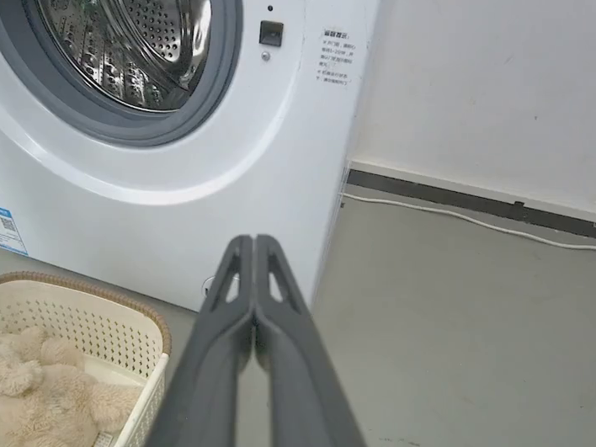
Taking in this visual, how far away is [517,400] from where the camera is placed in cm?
68.0

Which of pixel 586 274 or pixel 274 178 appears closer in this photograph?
pixel 274 178

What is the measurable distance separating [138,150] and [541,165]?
0.854 m

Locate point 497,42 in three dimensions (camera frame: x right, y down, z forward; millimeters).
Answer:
(380, -348, 836)

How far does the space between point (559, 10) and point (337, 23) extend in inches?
25.02

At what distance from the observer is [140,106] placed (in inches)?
20.41

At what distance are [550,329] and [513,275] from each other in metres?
0.133

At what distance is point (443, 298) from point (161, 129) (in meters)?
0.616

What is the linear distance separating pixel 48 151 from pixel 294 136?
380mm

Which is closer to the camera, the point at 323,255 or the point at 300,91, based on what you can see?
the point at 300,91

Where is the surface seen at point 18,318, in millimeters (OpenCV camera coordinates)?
(-411, 141, 558)

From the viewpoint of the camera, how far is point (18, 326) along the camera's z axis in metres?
0.565

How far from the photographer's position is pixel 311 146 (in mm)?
442

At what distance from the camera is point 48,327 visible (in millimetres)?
585

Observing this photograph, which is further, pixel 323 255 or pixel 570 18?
pixel 570 18

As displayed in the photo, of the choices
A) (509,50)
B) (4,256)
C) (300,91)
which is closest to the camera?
(300,91)

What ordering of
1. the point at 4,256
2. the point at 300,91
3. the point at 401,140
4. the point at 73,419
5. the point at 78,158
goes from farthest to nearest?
1. the point at 401,140
2. the point at 4,256
3. the point at 78,158
4. the point at 73,419
5. the point at 300,91

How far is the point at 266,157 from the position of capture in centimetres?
46.2

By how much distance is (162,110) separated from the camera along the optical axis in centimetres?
50.5

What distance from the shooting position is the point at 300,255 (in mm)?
540

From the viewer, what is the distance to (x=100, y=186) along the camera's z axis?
0.566 metres

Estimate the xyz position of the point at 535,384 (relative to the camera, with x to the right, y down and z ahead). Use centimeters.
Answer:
(38.0, 25.9, 70.8)

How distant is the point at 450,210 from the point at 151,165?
0.762 m
